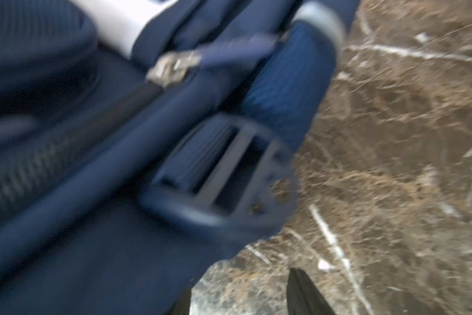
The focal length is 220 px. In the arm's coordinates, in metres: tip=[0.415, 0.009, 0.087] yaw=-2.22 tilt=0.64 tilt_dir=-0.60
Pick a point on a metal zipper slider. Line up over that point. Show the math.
Metal zipper slider: pixel (173, 66)
Where the gripper would land: (243, 247)
Offset right in the image: about -0.022 m
Offset up in the image: about 0.074 m
Image right, in the arm's axes = (cos(yaw), sin(yaw)) = (cos(-2.22), sin(-2.22)) = (-0.605, -0.797)
Image up, in the arm's axes = (-sin(yaw), cos(yaw)) = (0.797, -0.605)
Move = offset right * image right + offset up * image up = -0.022 * (-0.605, -0.797) + 0.074 * (0.797, -0.605) = (0.072, -0.027) m
Target = tip + move = (0.415, 0.009) + (0.072, -0.027) = (0.487, -0.018) m
Length of the move = sqrt(0.072^2 + (-0.027)^2) = 0.077 m
Lined up to begin with (within 0.02 m)? 0.077 >= 0.02, so no
